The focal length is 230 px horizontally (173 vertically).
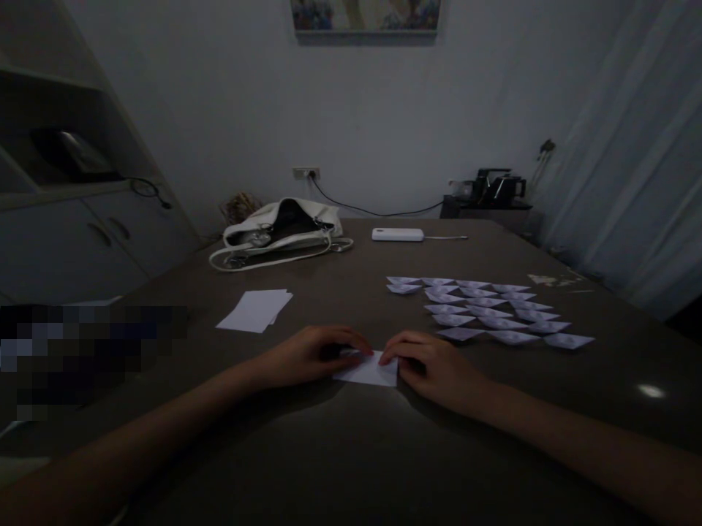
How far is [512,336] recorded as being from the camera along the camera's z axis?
295 millimetres

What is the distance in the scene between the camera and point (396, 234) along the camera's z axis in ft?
2.152

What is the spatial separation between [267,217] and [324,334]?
0.451 metres

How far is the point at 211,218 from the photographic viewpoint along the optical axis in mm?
1290

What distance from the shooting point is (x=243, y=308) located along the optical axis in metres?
0.400

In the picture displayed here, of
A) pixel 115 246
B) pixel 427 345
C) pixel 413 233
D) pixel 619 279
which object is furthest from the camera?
pixel 115 246

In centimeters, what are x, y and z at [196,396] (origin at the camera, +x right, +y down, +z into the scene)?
(-13.8, 16.1, 22.2)

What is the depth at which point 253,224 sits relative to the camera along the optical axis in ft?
1.885

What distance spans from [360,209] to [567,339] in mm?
1343

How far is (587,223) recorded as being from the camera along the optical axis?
3.359 feet

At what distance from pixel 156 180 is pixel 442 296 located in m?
1.378

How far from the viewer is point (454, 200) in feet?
3.972

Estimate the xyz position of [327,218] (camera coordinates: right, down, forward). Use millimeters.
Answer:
(-61, -157, 624)

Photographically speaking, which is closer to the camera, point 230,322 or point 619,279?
point 230,322

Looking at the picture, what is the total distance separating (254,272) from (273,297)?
31.4 cm

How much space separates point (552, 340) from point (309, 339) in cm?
31.3

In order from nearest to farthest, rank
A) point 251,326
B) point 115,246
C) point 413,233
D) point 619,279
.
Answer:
point 251,326 → point 413,233 → point 619,279 → point 115,246

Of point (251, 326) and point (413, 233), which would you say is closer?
point (251, 326)

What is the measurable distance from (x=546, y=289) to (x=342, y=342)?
1.376 feet

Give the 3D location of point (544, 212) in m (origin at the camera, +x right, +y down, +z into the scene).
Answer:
(1.128, -0.396, 1.268)

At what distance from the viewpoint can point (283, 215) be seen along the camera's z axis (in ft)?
2.222

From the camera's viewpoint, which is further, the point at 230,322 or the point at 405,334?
the point at 230,322

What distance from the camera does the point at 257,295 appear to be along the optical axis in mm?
431
